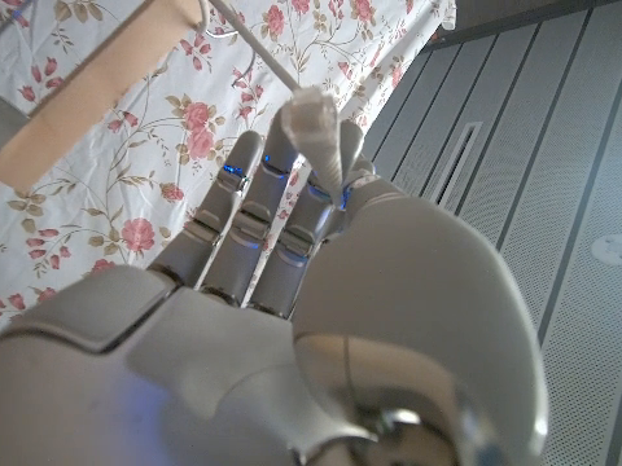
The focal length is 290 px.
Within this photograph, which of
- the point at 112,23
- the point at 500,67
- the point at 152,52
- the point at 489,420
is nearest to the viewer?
the point at 489,420

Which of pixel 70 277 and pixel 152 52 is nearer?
pixel 152 52

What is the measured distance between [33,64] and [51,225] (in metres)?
0.22

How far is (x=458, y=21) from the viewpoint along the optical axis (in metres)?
2.07

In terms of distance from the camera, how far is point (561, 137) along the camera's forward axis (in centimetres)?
142.9

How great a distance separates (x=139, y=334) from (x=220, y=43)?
0.64 m

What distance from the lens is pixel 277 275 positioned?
118 mm

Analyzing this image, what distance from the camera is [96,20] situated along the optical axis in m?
0.42

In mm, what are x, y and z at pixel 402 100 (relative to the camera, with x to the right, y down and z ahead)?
(620, -853, 2136)

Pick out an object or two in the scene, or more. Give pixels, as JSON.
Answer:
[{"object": "white Ethernet cable", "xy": [312, 123]}]

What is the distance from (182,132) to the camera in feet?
1.79

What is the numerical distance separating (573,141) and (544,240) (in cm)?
46.9

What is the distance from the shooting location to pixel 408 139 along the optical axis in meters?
1.91

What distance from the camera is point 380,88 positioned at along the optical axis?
35.85 inches

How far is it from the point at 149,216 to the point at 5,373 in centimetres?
56.1

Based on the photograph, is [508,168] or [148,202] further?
[508,168]

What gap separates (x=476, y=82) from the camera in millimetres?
1876

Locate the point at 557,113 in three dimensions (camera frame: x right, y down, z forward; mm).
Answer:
(1123, -507, 1501)
